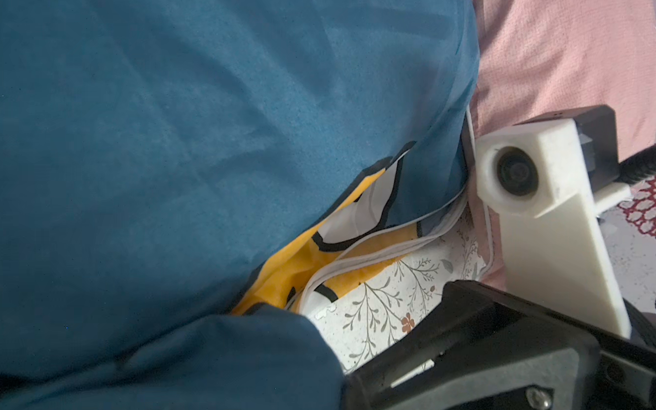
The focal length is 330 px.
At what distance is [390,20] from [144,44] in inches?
4.72

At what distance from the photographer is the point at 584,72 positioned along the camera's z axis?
0.881ft

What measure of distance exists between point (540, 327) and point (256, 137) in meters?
0.117

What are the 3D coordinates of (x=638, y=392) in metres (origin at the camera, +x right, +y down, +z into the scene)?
(0.100, 0.056, 0.099)

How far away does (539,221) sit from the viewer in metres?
0.124

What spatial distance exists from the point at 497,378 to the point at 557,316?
45 mm

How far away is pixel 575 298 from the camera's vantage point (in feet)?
0.400

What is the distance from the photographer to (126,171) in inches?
3.78

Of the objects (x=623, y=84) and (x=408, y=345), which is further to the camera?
(x=623, y=84)

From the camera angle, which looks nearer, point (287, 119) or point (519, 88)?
point (287, 119)

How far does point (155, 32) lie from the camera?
100 mm

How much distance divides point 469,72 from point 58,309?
266 mm

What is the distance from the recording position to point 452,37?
214 millimetres

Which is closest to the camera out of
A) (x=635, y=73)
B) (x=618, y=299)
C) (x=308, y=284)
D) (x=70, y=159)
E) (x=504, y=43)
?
(x=70, y=159)

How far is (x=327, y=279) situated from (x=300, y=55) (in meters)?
0.146

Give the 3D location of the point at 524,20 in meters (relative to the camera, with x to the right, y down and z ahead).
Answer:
(0.158, -0.139, 0.255)

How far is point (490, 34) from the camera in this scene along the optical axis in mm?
261

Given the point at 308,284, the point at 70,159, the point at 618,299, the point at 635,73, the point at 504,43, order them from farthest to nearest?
the point at 635,73, the point at 504,43, the point at 308,284, the point at 618,299, the point at 70,159

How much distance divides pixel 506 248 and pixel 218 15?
14.2 cm

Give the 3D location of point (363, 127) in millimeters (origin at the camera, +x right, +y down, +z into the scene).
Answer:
(17, -34, 152)

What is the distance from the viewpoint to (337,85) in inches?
5.57

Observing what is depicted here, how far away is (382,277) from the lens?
0.917ft
